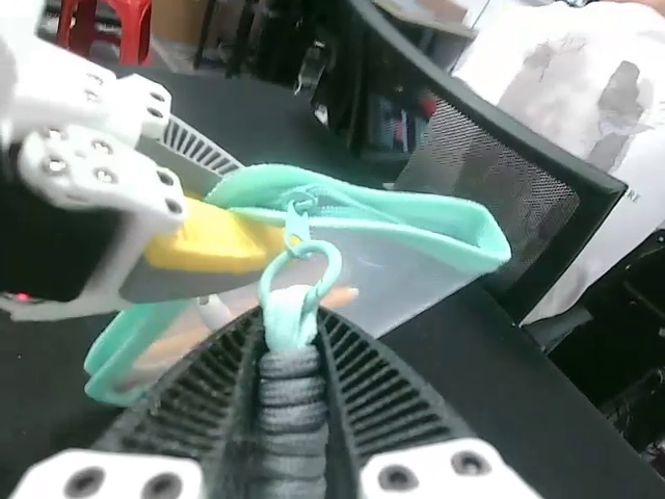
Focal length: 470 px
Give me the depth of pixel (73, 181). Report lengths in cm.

11.3 centimetres

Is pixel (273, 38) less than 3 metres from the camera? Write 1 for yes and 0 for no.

1

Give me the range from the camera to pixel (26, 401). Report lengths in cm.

28.0 centimetres

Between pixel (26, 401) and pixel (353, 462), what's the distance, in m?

0.279 metres

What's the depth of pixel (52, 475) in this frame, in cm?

6.8 centimetres

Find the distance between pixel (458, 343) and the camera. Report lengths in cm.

46.4 centimetres

